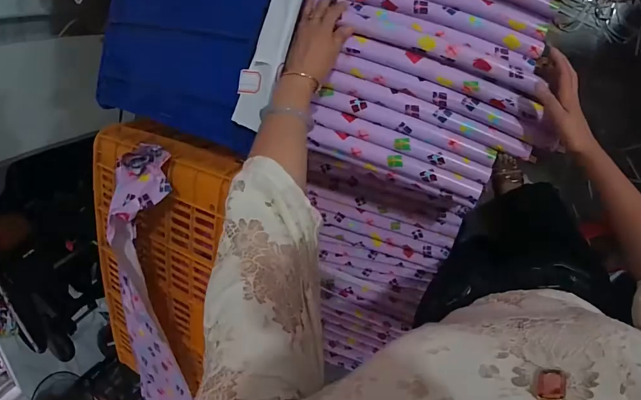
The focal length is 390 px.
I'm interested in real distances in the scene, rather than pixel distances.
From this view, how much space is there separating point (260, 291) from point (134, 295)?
53.5 cm

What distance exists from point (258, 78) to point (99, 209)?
50.1 cm

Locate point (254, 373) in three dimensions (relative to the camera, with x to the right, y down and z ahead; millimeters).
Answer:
(-45, 106, 228)

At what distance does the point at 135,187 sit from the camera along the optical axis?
590 millimetres

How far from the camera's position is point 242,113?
52.0cm

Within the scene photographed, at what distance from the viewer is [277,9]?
0.469 m

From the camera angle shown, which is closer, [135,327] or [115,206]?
[115,206]

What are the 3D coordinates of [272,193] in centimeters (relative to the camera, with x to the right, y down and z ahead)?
(-4.4, -0.6, 35.4)

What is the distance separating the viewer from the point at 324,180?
0.934 m

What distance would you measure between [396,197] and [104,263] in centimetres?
70.8

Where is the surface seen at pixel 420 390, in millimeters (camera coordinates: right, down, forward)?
(56, 110, 201)

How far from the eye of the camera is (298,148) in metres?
0.428

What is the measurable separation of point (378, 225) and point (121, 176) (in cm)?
56.7

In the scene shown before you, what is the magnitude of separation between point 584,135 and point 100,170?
0.865 meters

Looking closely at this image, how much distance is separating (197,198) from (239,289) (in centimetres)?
38.6

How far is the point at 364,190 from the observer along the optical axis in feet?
2.960

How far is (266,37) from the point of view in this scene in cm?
48.8

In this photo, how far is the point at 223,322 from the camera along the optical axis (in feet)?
0.872

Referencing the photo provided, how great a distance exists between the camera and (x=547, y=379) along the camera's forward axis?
18.9 centimetres
